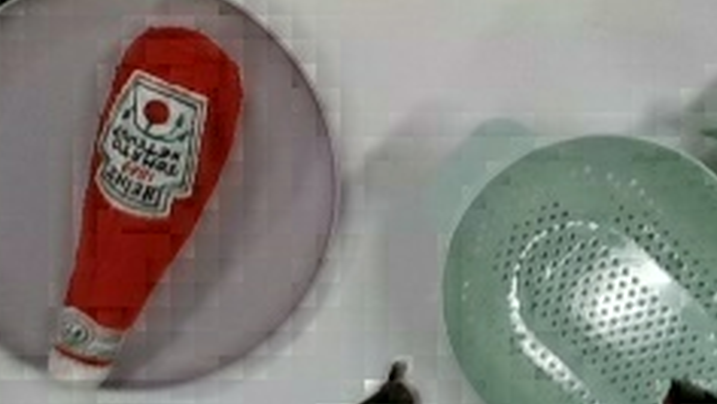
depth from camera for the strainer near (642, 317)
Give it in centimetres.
54.8 cm
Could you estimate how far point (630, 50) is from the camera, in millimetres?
588 mm
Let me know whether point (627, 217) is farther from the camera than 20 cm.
yes
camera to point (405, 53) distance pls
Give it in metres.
0.583 m
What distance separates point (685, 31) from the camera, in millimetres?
590 mm
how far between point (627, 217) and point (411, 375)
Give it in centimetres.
15.9 cm
